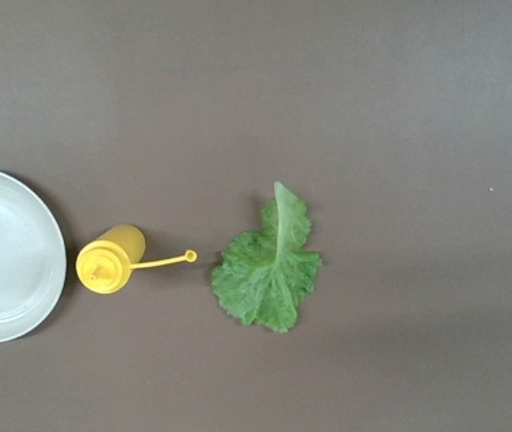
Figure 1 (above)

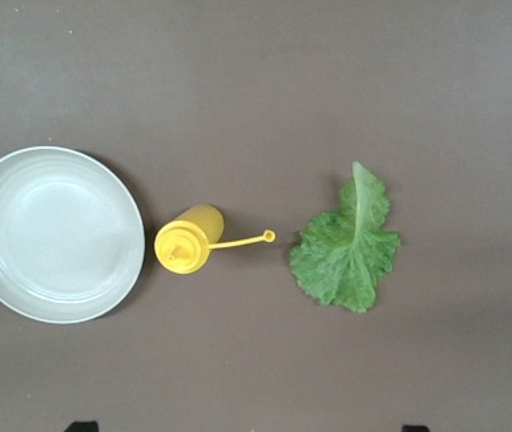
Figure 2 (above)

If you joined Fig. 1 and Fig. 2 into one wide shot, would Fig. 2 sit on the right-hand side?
No
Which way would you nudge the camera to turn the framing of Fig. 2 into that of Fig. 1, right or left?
Right
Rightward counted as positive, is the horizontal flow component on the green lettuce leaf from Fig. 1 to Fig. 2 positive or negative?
Positive
